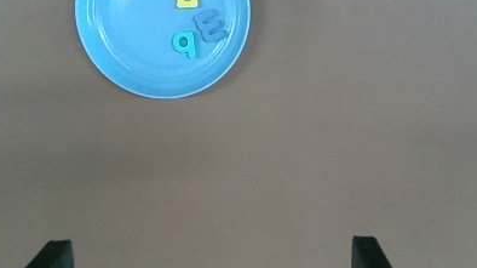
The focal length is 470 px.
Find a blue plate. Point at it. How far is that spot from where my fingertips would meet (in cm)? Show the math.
Where the fingertips would meet: pixel (215, 247), depth ≈ 16.4 cm
Blue plate: pixel (164, 46), depth ≈ 55.2 cm
Forward = object depth - fingertip depth = 55.2 - 16.4 = 38.8 cm
Right of the fingertips ≈ -8.4 cm
Down from the fingertips ≈ -8.9 cm
Straight-line distance = sqrt(forward^2 + right^2 + down^2) = sqrt(38.8^2 + (-8.4)^2 + (-8.9)^2) = 40.7 cm
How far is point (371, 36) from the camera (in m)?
0.558
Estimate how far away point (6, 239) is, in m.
0.593
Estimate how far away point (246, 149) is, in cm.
57.8
